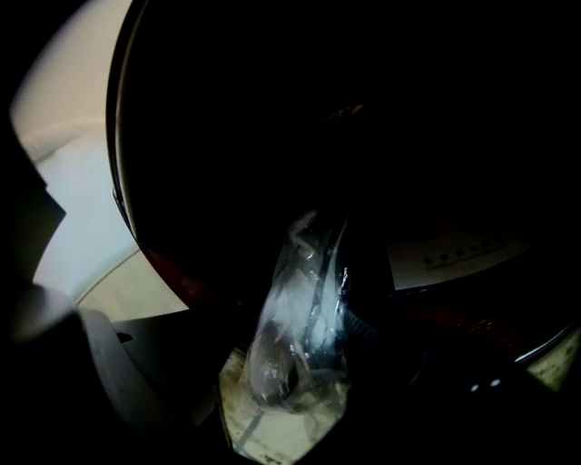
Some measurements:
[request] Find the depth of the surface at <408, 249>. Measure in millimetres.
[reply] 131 millimetres
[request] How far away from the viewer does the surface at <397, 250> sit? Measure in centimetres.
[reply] 13.7 centimetres
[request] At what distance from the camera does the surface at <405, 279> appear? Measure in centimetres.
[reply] 10.7 centimetres
